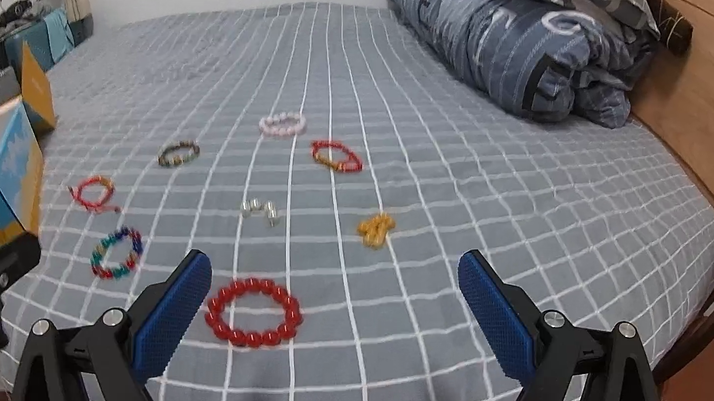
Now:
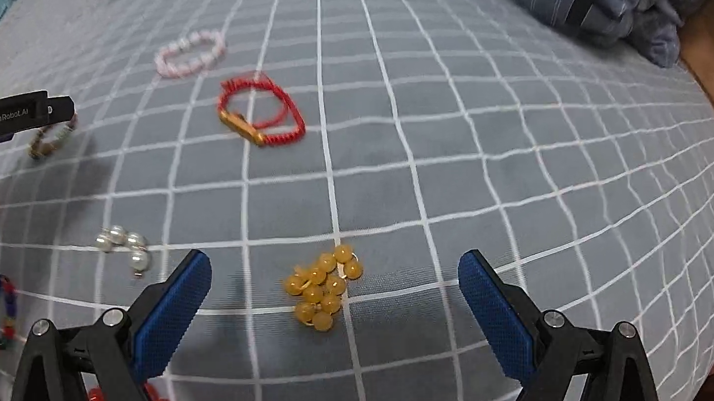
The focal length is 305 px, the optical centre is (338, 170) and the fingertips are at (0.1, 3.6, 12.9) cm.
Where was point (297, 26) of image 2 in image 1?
[347, 117]
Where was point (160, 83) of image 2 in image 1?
[266, 138]
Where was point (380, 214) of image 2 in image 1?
[402, 201]
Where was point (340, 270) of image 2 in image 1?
[383, 224]
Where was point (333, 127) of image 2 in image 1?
[376, 167]
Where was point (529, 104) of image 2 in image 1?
[483, 156]
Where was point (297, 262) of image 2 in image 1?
[363, 219]
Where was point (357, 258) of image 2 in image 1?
[392, 218]
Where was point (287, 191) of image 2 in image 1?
[356, 191]
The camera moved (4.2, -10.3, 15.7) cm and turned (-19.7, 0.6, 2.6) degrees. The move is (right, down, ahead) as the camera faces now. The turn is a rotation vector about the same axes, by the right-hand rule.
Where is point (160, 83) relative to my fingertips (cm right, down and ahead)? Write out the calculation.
In image 1: (266, 138)
Lens distortion: too large to triangulate
Depth by eye ~ 22.1 cm
Right of the camera ~ -15.2 cm
Down from the camera ~ -7.4 cm
Offset = (right, down, depth) - fingertips = (-15.2, -7.4, 22.1) - (0.1, 3.6, 12.9) = (-15.3, -11.0, 9.2) cm
Between the fingers? no
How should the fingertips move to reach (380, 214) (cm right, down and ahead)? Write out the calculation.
In image 1: (402, 201)
Lens distortion: small
With the camera's turn undone = (402, 201) rotated by (19.7, -0.6, -2.6) degrees = (399, 92)
Shift in y = 92 - 214 = -122 px
Pixels from centre = 92 - 170 = -78 px
Depth = (focal length * move down - pixels from centre * move ahead) / shift = (305 * (-10.3) - (-78) * 15.7) / (-122) = (-3141.5 - (-1224.6)) / (-122) = -1916.9 / (-122) = 15.7 cm
Right of the camera = (x - centre x) * depth / focal length = (380 - 338) * 15.7 / 305 = 2.2 cm
Down from the camera = (y - centre y) * depth / focal length = (214 - 170) * 15.7 / 305 = 2.3 cm
Offset = (right, down, depth) - fingertips = (2.2, 2.3, 15.7) - (0.1, 3.6, 12.9) = (2.1, -1.3, 2.8) cm
Between the fingers? no
